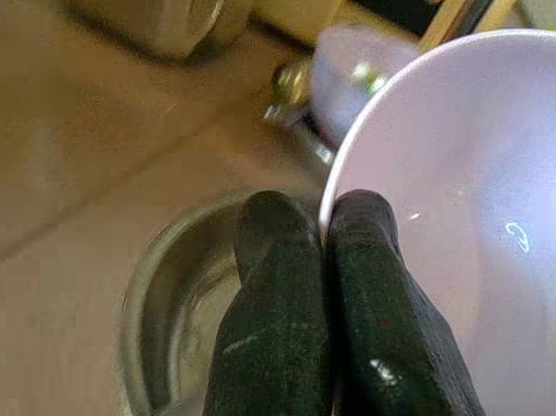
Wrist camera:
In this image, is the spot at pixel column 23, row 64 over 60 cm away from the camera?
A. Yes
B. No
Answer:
B
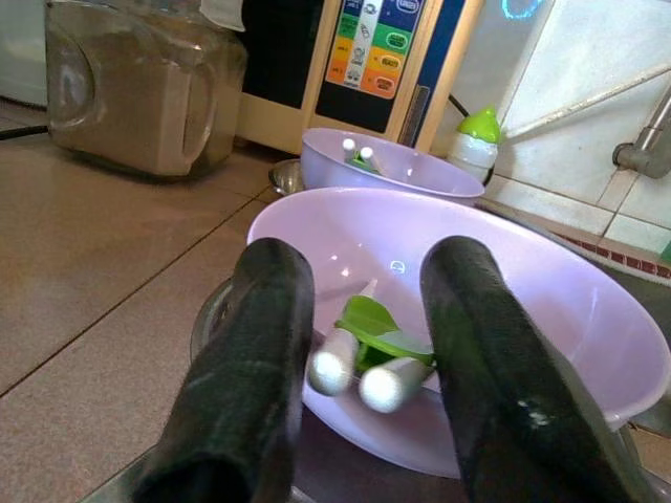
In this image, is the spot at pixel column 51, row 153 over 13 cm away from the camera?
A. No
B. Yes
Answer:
B
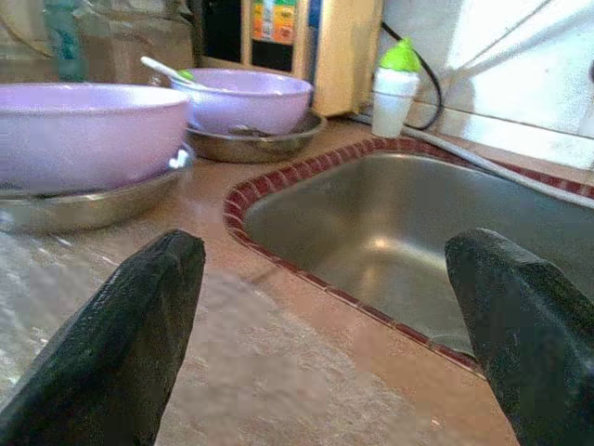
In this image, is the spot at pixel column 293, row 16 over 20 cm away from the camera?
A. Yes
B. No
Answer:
A
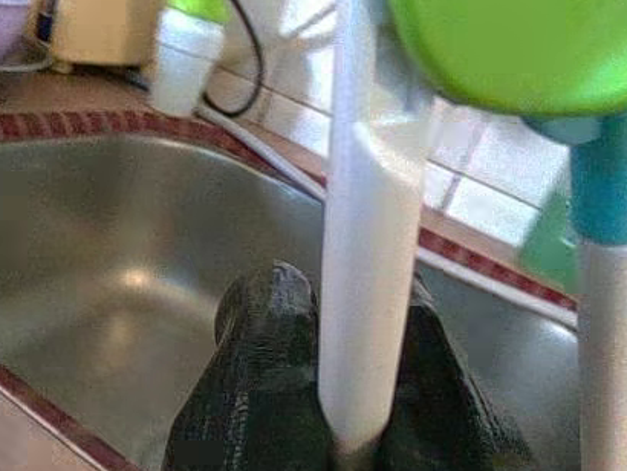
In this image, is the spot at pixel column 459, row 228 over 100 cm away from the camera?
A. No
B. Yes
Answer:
A
